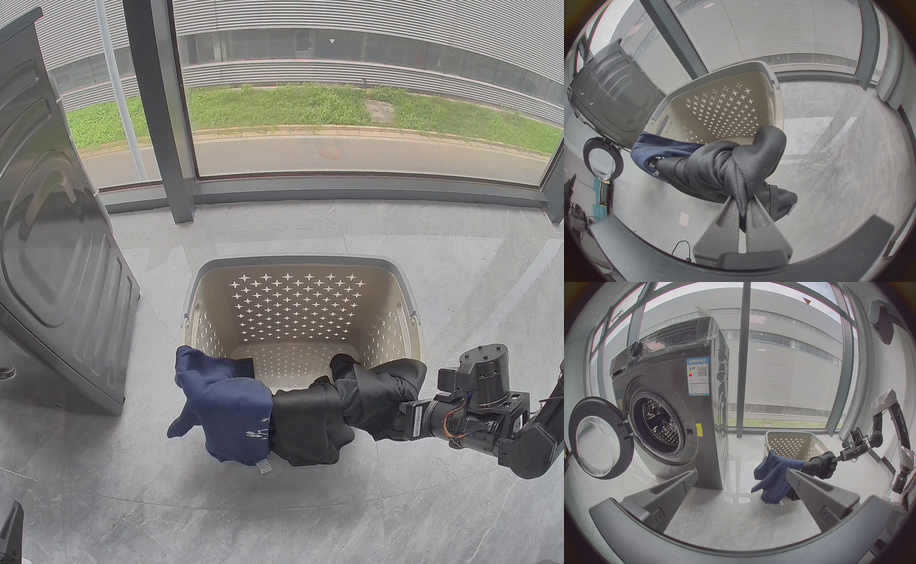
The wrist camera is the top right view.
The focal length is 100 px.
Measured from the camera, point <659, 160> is 17.1cm away.
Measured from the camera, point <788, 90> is 61.8cm away.
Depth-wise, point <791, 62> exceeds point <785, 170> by 20.5cm.
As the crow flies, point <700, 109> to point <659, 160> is 25.5cm.
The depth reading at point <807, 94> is 55.1cm.
